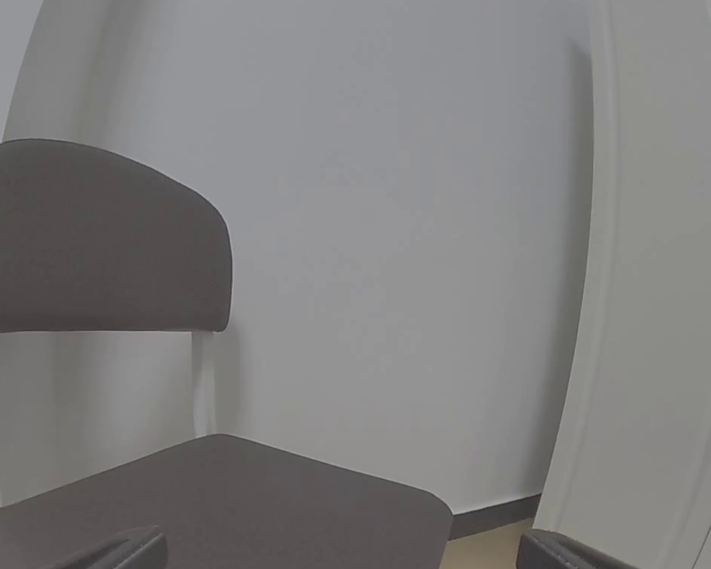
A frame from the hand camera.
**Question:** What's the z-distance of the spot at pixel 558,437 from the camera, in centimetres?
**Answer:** 82cm

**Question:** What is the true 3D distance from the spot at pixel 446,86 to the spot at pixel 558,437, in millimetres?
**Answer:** 880mm

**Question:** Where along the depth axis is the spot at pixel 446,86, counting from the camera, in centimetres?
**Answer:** 90cm

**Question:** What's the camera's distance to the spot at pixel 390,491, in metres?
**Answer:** 0.42m

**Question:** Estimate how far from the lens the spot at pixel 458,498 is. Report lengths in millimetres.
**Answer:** 964mm

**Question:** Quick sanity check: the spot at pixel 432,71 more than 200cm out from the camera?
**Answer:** No

